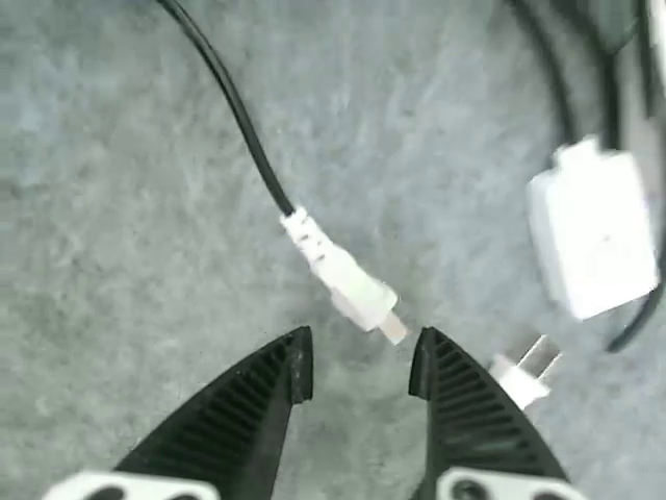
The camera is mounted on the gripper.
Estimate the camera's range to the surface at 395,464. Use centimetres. I'd say 23.8cm.
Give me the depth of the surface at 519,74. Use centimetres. Depth: 18.8cm.
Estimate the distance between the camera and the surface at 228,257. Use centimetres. Approximately 16.0cm.
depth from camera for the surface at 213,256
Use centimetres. The surface at 213,256 sits about 15.7cm away.
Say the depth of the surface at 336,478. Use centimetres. It's about 22.2cm away.
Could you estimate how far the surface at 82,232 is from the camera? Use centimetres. It's roughly 13.6cm from the lens.
